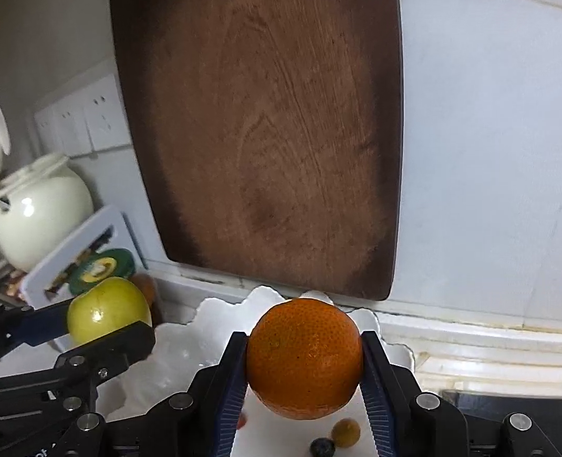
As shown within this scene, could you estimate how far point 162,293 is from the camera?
45.9 centimetres

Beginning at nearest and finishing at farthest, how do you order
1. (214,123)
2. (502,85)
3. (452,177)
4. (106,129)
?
1. (502,85)
2. (452,177)
3. (214,123)
4. (106,129)

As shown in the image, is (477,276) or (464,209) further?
(477,276)

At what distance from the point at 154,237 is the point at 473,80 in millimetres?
415

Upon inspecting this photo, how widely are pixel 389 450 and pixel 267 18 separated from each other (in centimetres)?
25.1

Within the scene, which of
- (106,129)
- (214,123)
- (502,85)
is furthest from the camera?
(106,129)

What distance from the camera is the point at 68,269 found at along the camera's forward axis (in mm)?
323

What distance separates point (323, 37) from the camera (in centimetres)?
19.2

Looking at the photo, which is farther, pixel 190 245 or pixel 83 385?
pixel 190 245

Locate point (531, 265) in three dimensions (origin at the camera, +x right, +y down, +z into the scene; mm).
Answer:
(232, 30, 234)

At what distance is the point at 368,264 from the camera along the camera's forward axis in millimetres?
268

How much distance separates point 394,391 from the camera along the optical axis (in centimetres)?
7.7

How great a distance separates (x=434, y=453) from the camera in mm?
51

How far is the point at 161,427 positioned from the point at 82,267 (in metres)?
0.316

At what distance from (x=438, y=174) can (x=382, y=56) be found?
0.107 meters

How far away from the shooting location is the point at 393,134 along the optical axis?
0.680ft

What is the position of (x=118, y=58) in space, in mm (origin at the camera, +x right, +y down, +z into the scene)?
(-166, -174, 266)

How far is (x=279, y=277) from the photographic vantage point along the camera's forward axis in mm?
321

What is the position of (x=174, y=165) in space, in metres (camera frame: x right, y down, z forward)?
(-0.106, -0.063, 0.306)

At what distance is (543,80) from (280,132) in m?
0.211

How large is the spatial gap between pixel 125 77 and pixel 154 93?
4.6 cm

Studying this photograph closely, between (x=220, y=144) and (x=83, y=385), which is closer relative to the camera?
(x=83, y=385)

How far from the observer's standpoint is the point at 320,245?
281 mm
